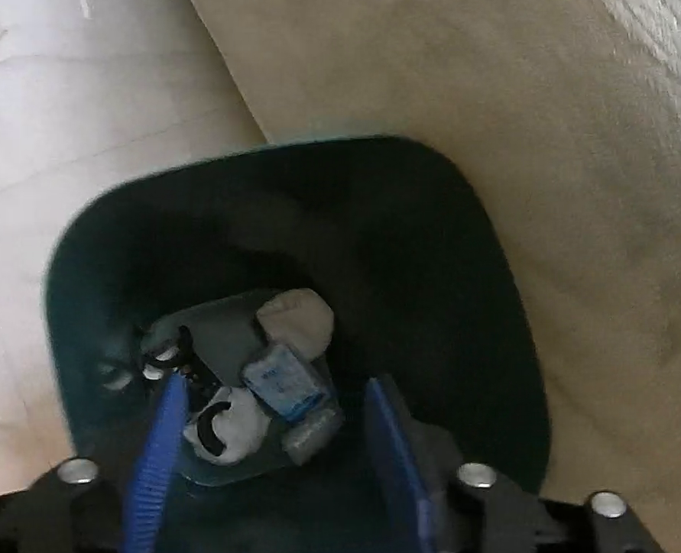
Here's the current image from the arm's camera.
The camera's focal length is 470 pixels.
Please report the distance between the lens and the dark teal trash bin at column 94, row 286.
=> 22.7 centimeters
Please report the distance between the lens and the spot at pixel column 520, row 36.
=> 17.2 centimeters
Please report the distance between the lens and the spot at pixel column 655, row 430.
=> 17.0 centimeters
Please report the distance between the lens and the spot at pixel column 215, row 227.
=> 27.2 centimeters
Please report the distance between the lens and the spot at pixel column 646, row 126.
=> 14.6 centimeters
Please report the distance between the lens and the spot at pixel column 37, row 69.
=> 44.8 centimeters
